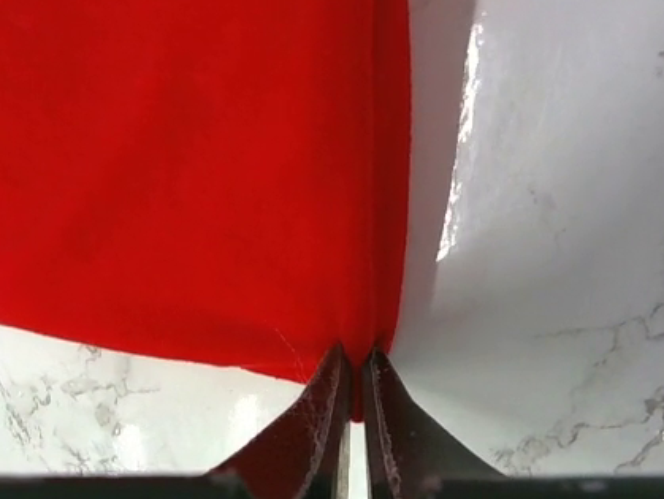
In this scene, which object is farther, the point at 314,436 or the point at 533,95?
the point at 533,95

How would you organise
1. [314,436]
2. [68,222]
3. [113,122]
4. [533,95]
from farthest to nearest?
[68,222] → [113,122] → [533,95] → [314,436]

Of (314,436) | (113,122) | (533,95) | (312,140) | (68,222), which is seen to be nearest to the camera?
(314,436)

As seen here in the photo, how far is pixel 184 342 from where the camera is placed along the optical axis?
0.586ft

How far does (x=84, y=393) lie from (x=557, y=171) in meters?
0.182

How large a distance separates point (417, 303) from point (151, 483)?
0.365 feet

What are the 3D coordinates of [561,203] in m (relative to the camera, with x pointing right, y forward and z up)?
(0.044, 0.118, 0.009)

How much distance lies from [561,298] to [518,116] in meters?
0.038

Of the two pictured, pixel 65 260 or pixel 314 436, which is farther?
pixel 65 260

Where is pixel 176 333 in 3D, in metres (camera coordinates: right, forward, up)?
(-0.044, 0.178, -0.024)

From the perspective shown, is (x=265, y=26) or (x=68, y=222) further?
(x=68, y=222)

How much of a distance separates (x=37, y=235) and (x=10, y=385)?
8.7 cm

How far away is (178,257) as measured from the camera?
0.166 meters

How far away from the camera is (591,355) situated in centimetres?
12.4

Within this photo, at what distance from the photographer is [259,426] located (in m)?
0.183

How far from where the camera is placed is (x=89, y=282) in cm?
18.9

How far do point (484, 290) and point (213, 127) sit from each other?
0.072m

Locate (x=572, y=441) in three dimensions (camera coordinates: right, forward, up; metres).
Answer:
(0.053, 0.133, -0.043)

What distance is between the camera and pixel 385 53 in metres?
0.124

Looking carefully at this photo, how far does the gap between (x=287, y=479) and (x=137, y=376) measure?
0.143 meters

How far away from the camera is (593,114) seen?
0.362ft

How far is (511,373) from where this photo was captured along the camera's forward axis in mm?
135

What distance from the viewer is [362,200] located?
13.4 cm
